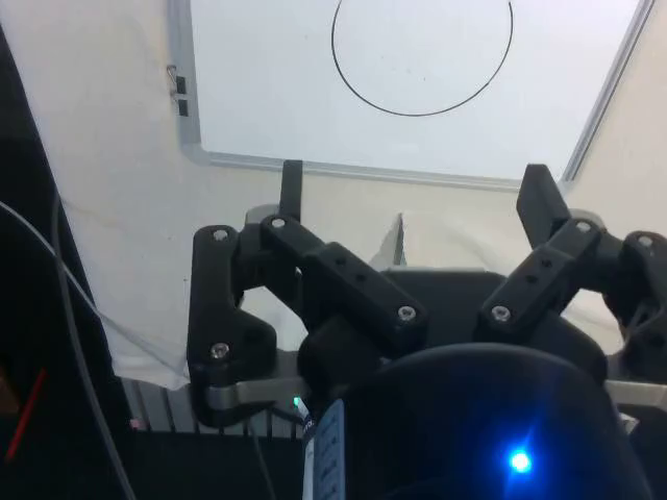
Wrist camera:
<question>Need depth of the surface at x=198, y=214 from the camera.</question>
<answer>Around 70.1 cm.</answer>
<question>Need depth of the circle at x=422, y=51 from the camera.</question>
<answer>Around 54.5 cm.</answer>
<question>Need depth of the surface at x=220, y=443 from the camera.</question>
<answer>Around 106.8 cm.</answer>
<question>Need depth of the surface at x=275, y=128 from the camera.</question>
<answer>Around 60.8 cm.</answer>
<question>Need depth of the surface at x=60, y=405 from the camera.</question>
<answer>Around 109.8 cm.</answer>
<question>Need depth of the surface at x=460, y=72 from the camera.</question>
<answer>Around 55.9 cm.</answer>
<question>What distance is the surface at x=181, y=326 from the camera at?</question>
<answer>Around 85.3 cm.</answer>
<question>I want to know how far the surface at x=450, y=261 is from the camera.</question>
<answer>Around 72.3 cm.</answer>
